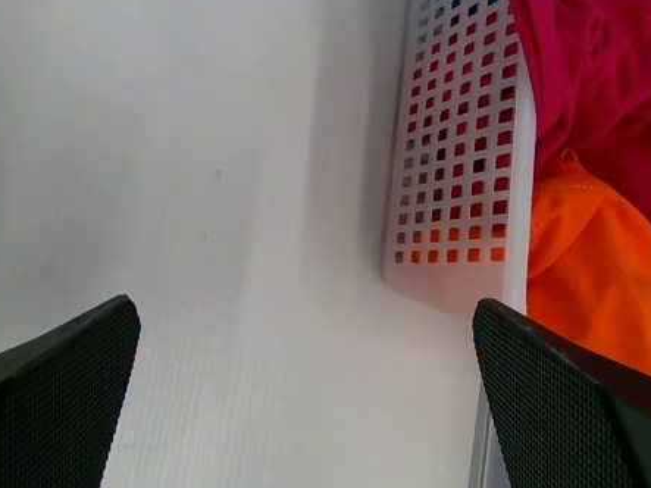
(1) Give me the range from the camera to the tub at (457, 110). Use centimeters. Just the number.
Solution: 28.7
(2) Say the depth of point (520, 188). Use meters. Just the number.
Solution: 0.238
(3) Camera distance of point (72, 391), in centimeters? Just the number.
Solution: 11.0
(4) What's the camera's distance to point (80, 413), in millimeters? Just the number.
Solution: 113
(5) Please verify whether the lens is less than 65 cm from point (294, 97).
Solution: yes
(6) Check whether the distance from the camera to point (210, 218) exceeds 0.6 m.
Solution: no
